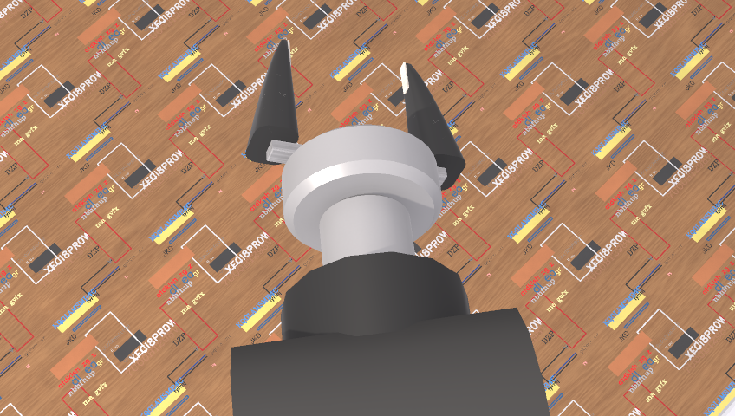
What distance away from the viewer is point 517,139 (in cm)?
164.5

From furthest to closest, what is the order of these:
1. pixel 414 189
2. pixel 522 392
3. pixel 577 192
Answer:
1. pixel 577 192
2. pixel 414 189
3. pixel 522 392

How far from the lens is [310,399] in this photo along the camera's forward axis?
0.450 metres

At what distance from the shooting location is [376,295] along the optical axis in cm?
48.9

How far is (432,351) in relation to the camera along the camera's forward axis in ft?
1.516

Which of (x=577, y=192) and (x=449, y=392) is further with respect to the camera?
(x=577, y=192)

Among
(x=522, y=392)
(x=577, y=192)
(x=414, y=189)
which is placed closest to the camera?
(x=522, y=392)

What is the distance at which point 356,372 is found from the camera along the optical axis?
1.500 feet

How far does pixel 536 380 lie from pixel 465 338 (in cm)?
3.2

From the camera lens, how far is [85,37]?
1.694m

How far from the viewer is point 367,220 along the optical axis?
21.03 inches

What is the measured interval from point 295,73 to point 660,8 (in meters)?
0.507

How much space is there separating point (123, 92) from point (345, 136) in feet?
3.850

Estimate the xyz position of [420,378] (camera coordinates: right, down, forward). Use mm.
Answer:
(19, 62, 454)

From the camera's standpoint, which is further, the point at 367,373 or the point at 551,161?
the point at 551,161

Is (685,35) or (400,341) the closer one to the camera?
(400,341)

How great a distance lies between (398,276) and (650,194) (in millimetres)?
1179

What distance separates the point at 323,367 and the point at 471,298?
1122 mm

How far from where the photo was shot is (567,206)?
63.49 inches

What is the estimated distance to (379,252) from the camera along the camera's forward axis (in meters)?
0.524

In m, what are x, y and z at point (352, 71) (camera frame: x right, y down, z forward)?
(-0.020, -0.183, 1.678)

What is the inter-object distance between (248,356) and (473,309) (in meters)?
1.110

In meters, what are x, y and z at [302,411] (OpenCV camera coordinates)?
(-0.023, 0.073, 0.447)
